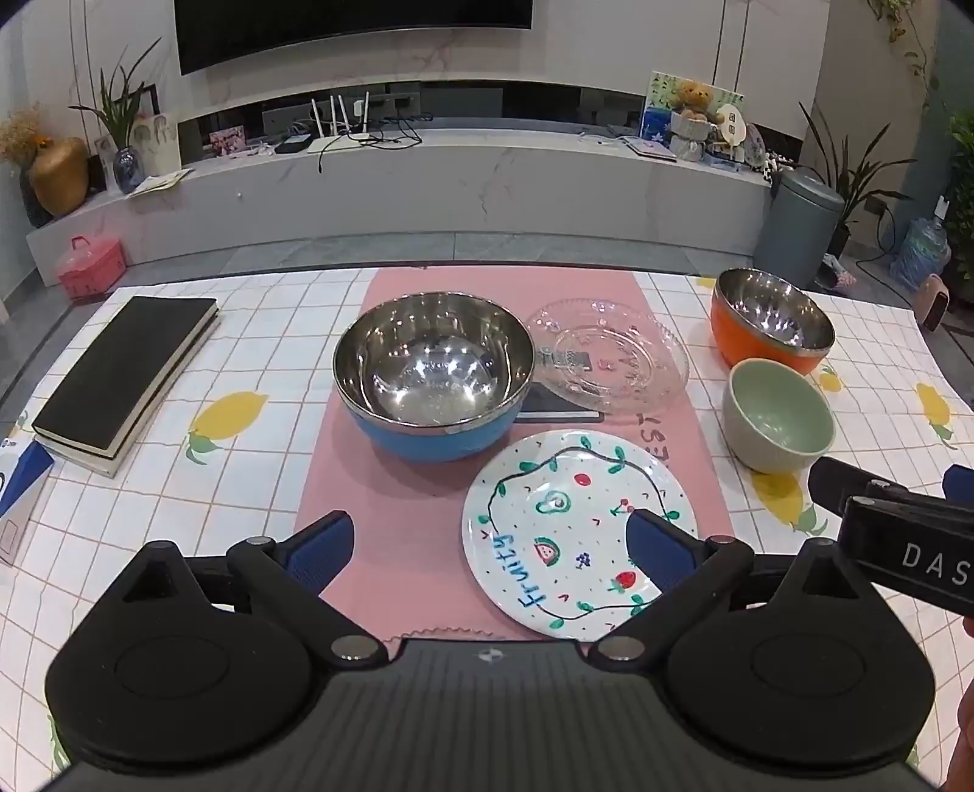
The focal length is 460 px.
Operator: Judging by the image, how wide do you think the steel bowl at <434, 370> is? Measure in cm. No need to be exact.
Robot: 12 cm
Operator: So how far away from us is the black book at <150, 328> in this picture? Measure in cm. No need to be exact.
Robot: 38 cm
Operator: What's the distance between the painted fruit plate at <546, 510> and the steel bowl at <434, 370>? Measure in cm. No need to be exact.
Robot: 13 cm
